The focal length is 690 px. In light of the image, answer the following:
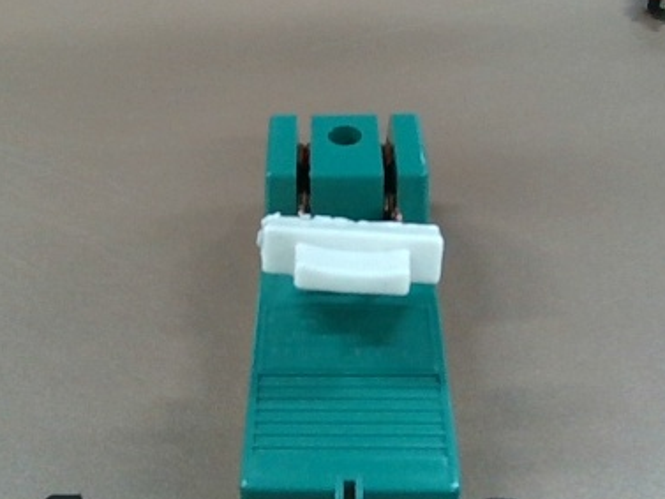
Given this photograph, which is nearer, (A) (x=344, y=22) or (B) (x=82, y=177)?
(B) (x=82, y=177)

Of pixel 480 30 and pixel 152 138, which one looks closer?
pixel 152 138

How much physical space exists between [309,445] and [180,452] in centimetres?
4.6

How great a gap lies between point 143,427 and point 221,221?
0.079 m

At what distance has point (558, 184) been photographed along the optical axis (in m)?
0.238

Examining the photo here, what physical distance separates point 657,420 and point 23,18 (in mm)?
323

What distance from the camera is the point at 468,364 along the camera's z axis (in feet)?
0.601

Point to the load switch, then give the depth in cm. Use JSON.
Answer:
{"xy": [348, 378], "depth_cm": 14.5}

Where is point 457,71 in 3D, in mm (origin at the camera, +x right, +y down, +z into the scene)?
(53, -75, 293)

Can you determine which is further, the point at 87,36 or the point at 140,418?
the point at 87,36

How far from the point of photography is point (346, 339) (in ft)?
0.501

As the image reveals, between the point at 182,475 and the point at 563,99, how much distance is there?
0.207m

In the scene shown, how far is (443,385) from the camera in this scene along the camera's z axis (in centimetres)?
14.4

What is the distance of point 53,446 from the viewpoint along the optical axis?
6.54 inches

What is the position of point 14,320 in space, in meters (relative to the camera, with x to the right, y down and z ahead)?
(-0.092, 0.020, 0.196)

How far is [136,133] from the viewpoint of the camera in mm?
263

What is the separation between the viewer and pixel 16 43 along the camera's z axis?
0.315 meters

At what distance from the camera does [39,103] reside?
0.915ft
